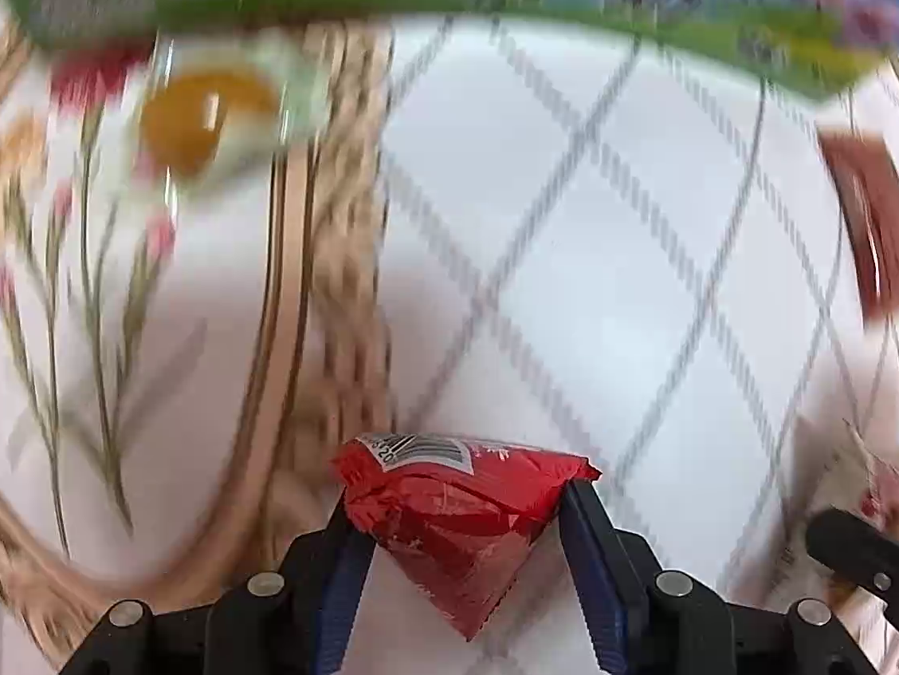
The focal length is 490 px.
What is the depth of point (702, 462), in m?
0.152
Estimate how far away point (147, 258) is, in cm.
13.4
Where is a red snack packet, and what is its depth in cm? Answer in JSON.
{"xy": [460, 512], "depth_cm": 9.6}
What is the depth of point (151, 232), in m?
0.135
